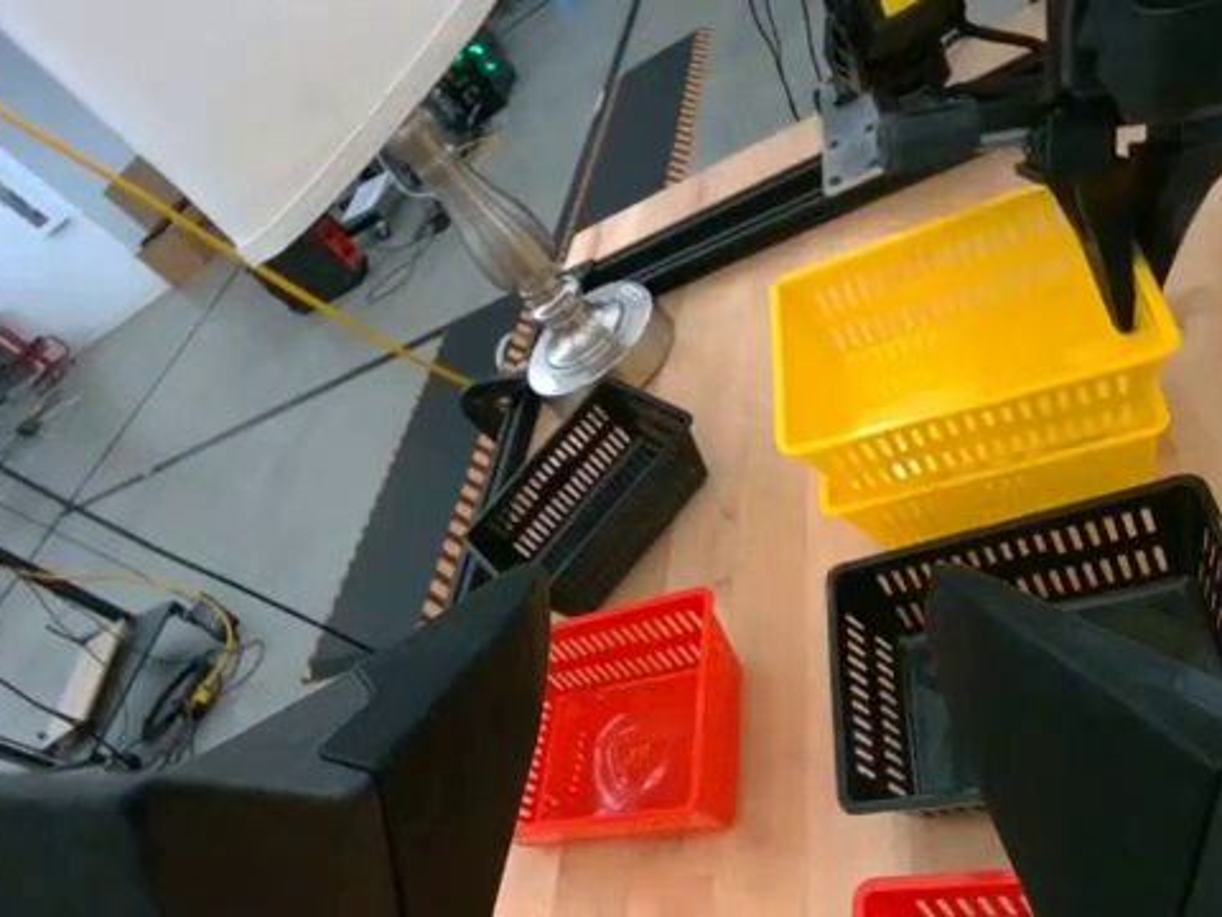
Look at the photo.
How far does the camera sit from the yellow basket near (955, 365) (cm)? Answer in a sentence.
The camera sees the yellow basket near (955, 365) at a depth of 44.3 cm.
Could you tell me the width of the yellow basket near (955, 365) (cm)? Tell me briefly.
Width-wise, the yellow basket near (955, 365) comes in at 15.5 cm.
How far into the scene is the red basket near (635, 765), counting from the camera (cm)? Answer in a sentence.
Seen from the camera, the red basket near (635, 765) lies at a depth of 43.8 cm.
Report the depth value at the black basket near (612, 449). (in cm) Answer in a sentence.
The camera is separated from the black basket near (612, 449) by 59.9 cm.
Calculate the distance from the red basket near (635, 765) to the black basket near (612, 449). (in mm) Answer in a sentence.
A straight line from the red basket near (635, 765) to the black basket near (612, 449) would be 236 mm long.
